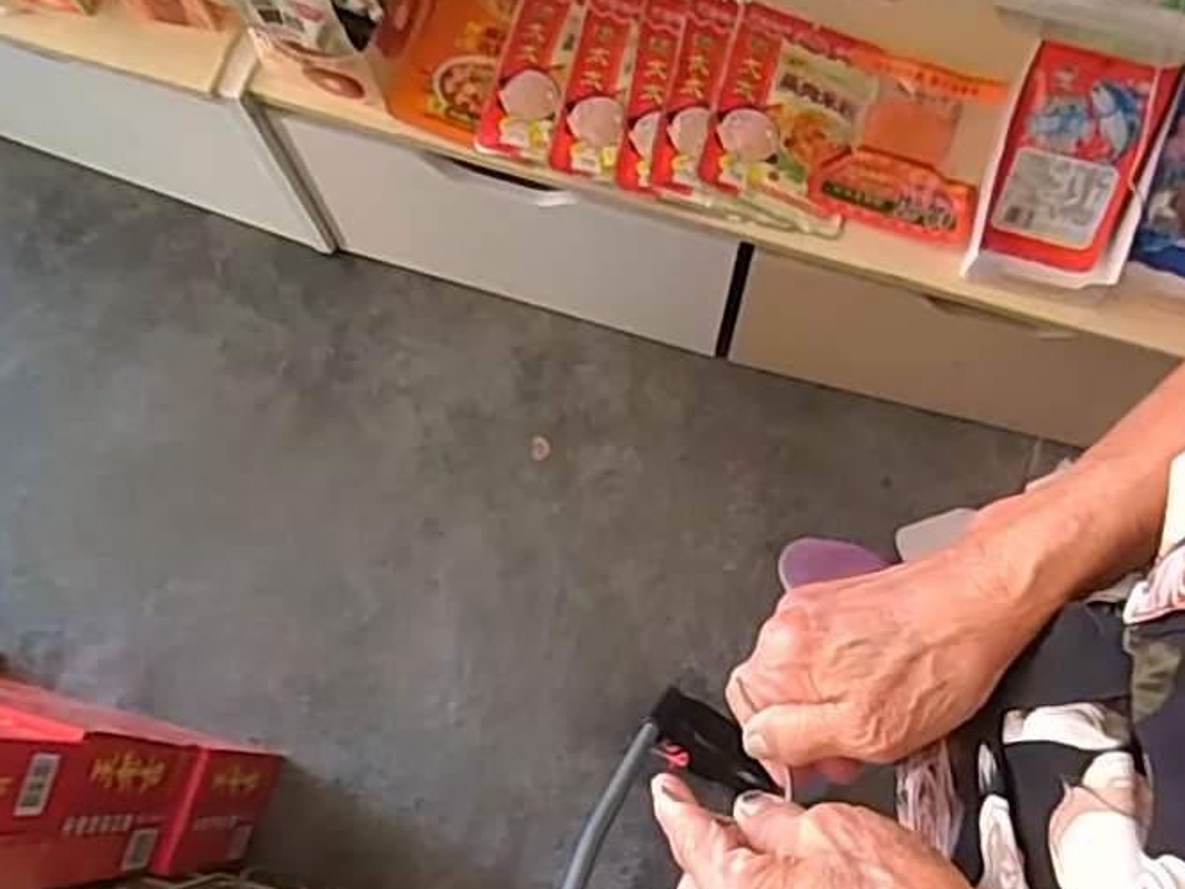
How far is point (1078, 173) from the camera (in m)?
0.881
